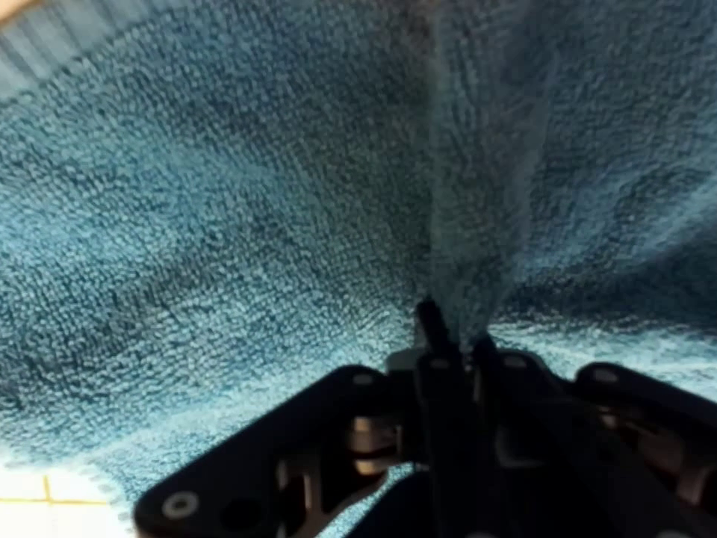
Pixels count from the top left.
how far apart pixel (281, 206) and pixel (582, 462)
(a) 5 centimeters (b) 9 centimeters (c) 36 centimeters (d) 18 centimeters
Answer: b
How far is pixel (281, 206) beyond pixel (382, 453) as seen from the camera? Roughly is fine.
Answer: 2 centimeters
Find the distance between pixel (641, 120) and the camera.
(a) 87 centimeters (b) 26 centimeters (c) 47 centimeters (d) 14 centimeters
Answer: d
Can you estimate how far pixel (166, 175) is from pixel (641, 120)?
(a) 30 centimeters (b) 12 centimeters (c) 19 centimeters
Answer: b
